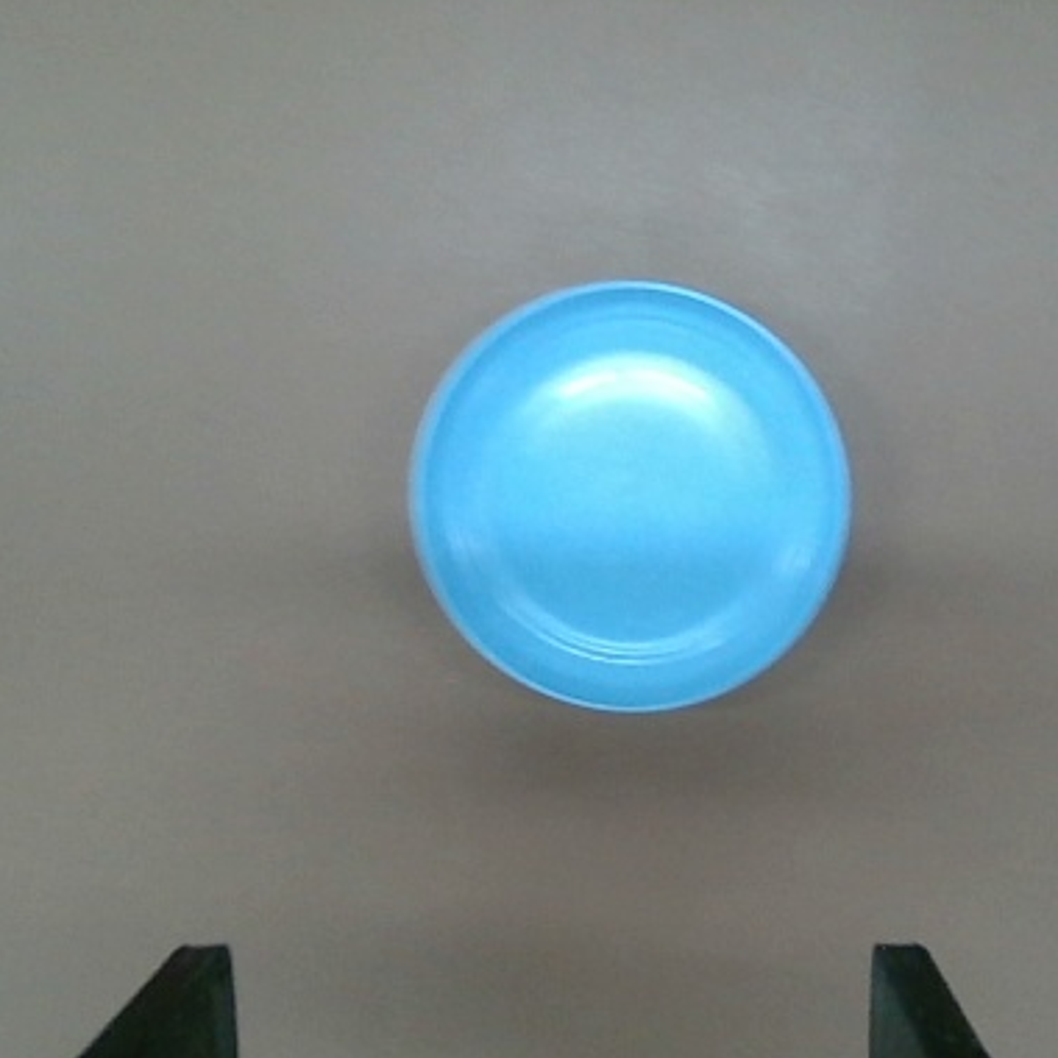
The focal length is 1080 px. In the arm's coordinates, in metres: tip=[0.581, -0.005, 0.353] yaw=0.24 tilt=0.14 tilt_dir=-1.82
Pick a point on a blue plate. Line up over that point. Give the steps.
Blue plate: at (630, 480)
Spot straight below the gripper: (652, 531)
Error right in the picture ≈ -0.009 m
Error up in the picture ≈ 0.025 m
Picture right, in the arm's axes = (cos(yaw), sin(yaw)) = (cos(0.24), sin(0.24)) = (0.971, 0.238)
Picture up, in the arm's axes = (-sin(yaw), cos(yaw)) = (-0.238, 0.971)
Move = error right * picture right + error up * picture up = -0.009 * (0.971, 0.238) + 0.025 * (-0.238, 0.971) = (-0.015, 0.022) m
Goal = tip + move = (0.581, -0.005) + (-0.015, 0.022) = (0.566, 0.017) m
Length of the move = sqrt((-0.015)^2 + 0.022^2) = 0.027 m
Lined up before moving (within 0.02 m)? 0.027 >= 0.02, so no
